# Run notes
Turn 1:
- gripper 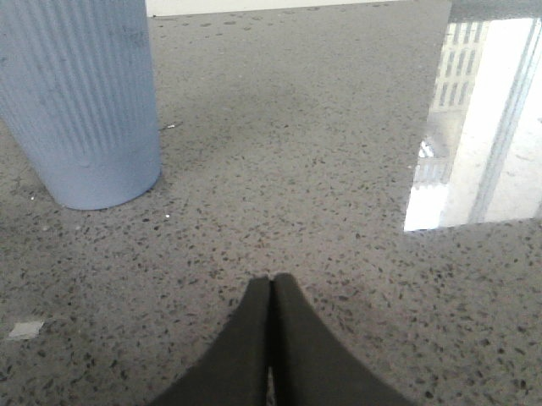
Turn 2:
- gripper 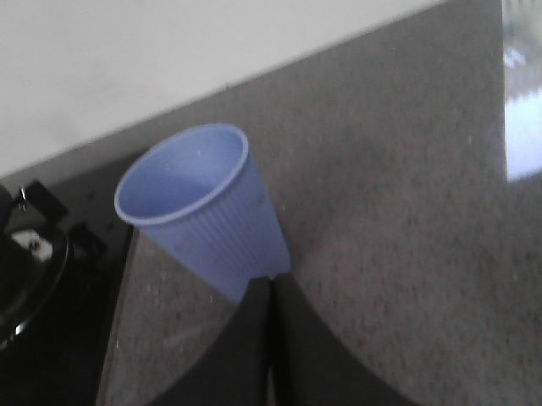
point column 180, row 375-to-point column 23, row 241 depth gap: 15.1 centimetres
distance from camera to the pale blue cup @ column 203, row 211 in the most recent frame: 20.1 centimetres
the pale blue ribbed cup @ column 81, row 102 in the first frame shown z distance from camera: 16.4 centimetres
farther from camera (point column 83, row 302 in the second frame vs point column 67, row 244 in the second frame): point column 67, row 244 in the second frame
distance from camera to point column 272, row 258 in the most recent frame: 25.5 centimetres
